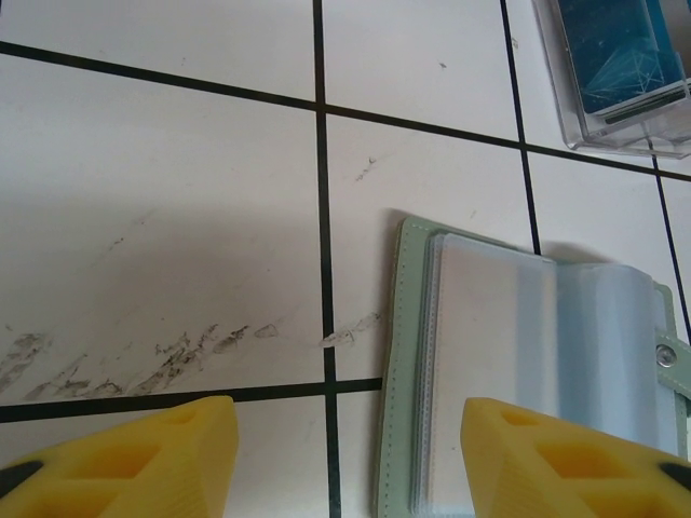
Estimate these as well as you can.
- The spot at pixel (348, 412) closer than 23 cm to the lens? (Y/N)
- Y
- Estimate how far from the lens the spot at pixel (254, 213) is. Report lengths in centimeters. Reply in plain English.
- From the lens, the spot at pixel (254, 213) is about 14.0 cm away.
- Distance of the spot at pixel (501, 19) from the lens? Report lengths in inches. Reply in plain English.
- The camera is separated from the spot at pixel (501, 19) by 8.2 in.
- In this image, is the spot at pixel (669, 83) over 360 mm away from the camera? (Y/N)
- N
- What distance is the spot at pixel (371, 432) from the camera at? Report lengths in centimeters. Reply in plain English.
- The spot at pixel (371, 432) appears at a camera distance of 14.1 cm.
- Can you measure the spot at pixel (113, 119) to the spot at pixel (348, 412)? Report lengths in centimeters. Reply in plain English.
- The real-world distance between the spot at pixel (113, 119) and the spot at pixel (348, 412) is approximately 11.7 cm.
